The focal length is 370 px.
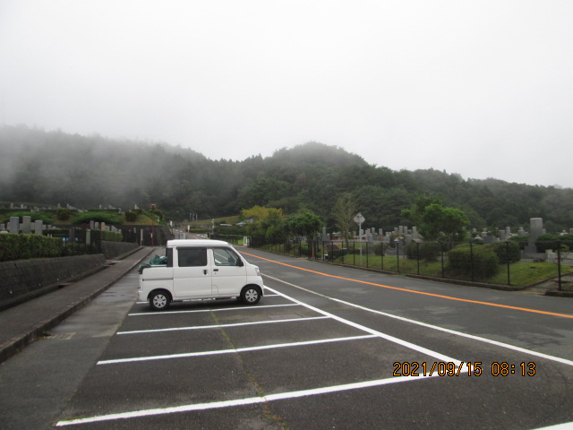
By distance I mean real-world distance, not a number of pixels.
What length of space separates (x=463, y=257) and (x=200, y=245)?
12.4 meters

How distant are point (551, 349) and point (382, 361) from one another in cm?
292

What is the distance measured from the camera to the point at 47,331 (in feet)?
25.9

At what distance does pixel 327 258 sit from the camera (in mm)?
31469

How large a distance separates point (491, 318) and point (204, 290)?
288 inches

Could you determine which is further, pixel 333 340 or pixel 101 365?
pixel 333 340

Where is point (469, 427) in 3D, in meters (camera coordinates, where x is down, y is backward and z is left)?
(2.01, -3.45, -1.73)

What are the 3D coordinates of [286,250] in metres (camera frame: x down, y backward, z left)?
(4.08, -42.28, -0.05)

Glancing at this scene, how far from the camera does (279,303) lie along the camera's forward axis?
11.3 metres

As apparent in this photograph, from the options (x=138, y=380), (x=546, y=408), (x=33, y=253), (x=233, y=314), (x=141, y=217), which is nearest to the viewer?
(x=546, y=408)

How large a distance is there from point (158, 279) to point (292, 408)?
7.12 metres

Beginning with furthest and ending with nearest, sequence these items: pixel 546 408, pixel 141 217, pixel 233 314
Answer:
pixel 141 217 → pixel 233 314 → pixel 546 408

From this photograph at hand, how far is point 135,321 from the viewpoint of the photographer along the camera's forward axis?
29.1ft

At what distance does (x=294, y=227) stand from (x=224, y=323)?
33.2m

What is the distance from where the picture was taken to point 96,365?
18.2 feet

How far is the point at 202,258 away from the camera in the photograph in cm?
1026

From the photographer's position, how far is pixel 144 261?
3119cm

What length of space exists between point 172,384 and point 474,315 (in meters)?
7.50

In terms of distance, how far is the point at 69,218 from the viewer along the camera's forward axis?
5759 centimetres

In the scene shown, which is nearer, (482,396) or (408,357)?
(482,396)

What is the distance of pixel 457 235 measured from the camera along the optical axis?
27.5 m

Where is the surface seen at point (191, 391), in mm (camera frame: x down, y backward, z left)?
(2123, -4395, 1145)

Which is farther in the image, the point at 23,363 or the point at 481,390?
the point at 23,363
